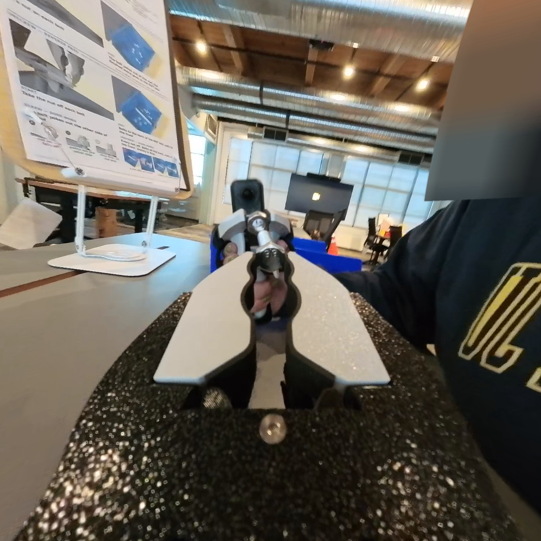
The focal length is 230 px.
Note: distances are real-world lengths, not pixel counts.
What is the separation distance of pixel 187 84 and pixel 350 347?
554.0 centimetres

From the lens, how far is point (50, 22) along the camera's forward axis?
35.5 centimetres

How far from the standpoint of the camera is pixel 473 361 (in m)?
0.224

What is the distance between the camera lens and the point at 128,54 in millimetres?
460

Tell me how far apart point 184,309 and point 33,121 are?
0.472 metres

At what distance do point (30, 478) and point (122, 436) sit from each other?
0.468 ft

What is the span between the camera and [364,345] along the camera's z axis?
7.3cm

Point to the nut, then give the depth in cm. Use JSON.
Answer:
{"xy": [257, 219], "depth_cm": 16.4}

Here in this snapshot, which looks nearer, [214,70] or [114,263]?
[114,263]

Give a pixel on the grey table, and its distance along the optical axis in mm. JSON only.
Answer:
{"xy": [88, 307], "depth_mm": 295}

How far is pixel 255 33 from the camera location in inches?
126.30

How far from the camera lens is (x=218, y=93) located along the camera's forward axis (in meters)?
4.224

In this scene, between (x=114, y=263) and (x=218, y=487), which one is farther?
(x=114, y=263)

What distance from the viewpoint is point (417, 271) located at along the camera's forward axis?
1.104ft

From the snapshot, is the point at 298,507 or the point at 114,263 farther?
the point at 114,263

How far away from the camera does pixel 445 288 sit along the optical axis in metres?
0.285

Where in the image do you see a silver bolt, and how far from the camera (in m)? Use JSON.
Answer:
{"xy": [263, 235], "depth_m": 0.150}

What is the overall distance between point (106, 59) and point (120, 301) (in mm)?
461

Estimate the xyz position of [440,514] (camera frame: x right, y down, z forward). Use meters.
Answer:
(0.029, 0.042, 0.039)

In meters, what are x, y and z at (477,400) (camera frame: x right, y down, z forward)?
(0.193, 0.122, 0.213)

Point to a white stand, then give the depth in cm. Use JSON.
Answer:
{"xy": [111, 257], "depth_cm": 47.7}
